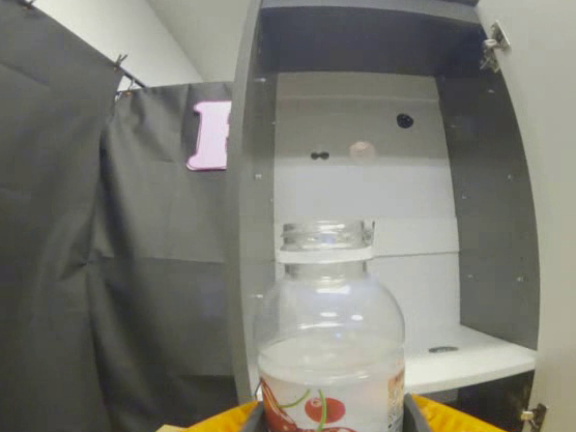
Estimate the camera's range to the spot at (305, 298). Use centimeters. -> 11.1 cm
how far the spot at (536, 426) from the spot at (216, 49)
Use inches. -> 138.5 in
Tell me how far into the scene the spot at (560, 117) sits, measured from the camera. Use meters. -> 0.266 m
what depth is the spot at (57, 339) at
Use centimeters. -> 74.4 cm
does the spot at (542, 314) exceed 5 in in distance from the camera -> yes
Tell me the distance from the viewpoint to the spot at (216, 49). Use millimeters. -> 2823 mm
